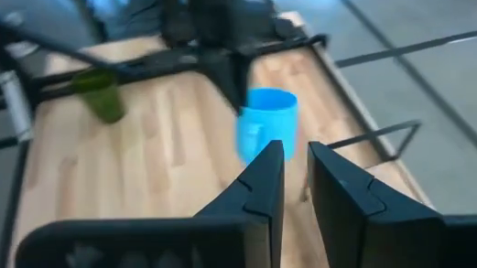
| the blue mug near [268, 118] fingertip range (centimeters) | 26 |
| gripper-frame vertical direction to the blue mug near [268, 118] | down |
